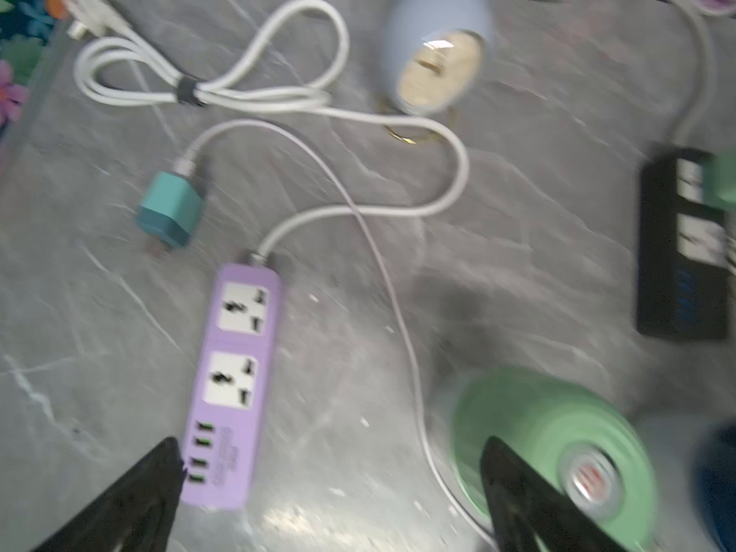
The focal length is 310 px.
the purple power strip at 239,382 camera range - 21.5 centimeters.
the table at 52,334 depth (from camera) - 22.8 centimeters.
spatial distance the purple power strip at 239,382 to pixel 413,120 - 26.2 centimeters.
viewer distance to pixel 181,127 - 27.9 centimeters.
pixel 578,222 → the table at 52,334 length - 47.3 centimeters.
farther from lens, pixel 204,530 or pixel 578,222 - Pixel 578,222.
